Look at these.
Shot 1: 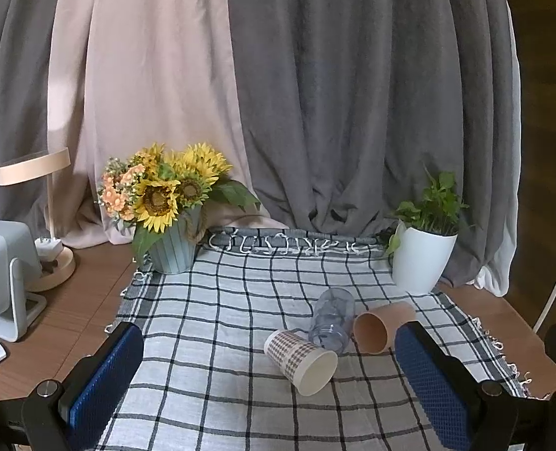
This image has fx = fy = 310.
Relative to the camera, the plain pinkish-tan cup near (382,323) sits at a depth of 0.44 m.
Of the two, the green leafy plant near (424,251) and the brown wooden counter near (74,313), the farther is the green leafy plant.
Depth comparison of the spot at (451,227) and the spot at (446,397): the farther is the spot at (451,227).
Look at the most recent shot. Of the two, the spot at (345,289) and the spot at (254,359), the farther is the spot at (345,289).
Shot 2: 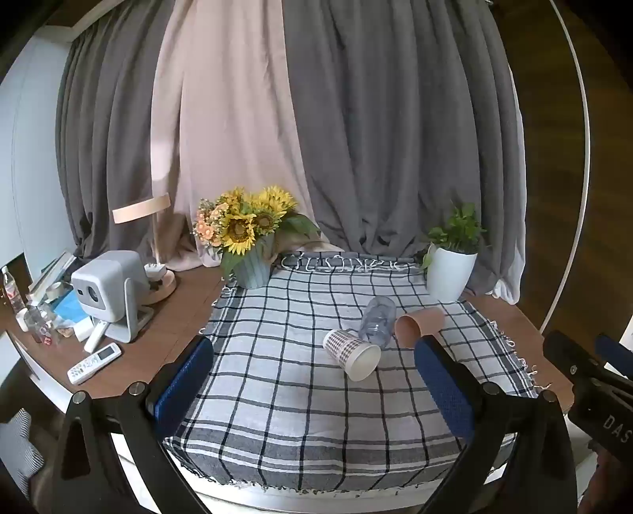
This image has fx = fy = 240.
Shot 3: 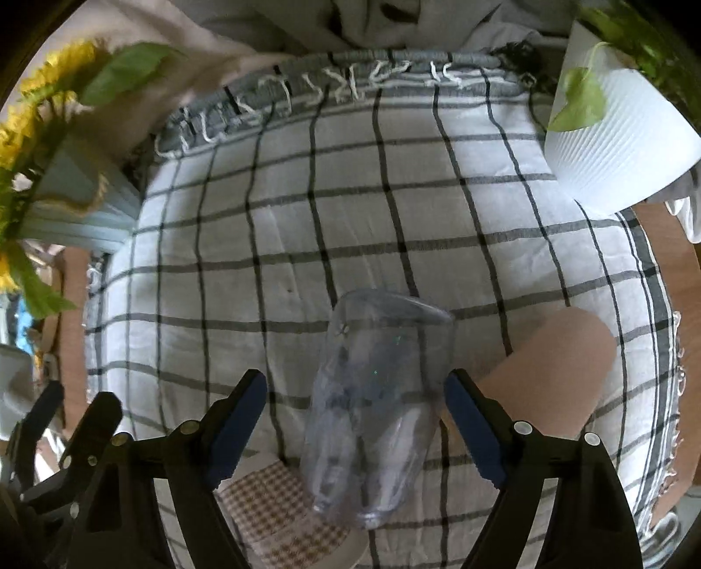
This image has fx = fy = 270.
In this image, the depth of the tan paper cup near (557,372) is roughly 0.10 m.
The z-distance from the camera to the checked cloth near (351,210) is 0.20 m.
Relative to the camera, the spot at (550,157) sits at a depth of 0.18 m.
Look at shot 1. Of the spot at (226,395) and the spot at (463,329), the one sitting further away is the spot at (463,329).
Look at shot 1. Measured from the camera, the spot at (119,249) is 0.73 m away.
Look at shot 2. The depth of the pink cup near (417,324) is 0.47 m.
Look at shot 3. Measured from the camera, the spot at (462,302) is 0.18 m away.
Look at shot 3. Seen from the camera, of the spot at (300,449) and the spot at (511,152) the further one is the spot at (511,152).
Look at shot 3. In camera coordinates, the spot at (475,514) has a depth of 0.14 m.
